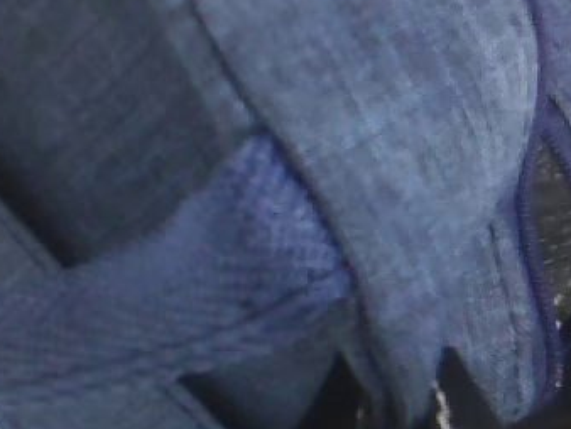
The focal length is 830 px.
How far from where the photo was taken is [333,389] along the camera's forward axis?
0.10 m

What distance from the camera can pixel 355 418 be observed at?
9.4 centimetres

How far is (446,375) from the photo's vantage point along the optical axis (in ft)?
0.34

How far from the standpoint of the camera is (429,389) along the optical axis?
0.10 m

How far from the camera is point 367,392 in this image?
3.90 inches

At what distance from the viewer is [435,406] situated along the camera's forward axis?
9.6 centimetres

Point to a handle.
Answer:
(97, 320)
